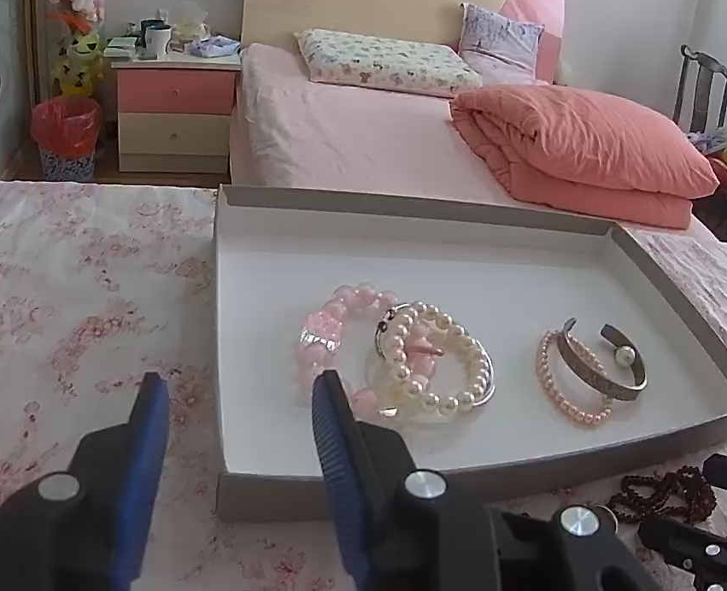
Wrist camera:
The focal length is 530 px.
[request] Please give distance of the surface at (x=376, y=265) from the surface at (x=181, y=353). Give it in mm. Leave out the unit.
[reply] 140
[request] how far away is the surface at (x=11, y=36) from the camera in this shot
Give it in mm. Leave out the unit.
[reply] 1431
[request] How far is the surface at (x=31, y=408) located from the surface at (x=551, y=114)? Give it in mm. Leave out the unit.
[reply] 1260
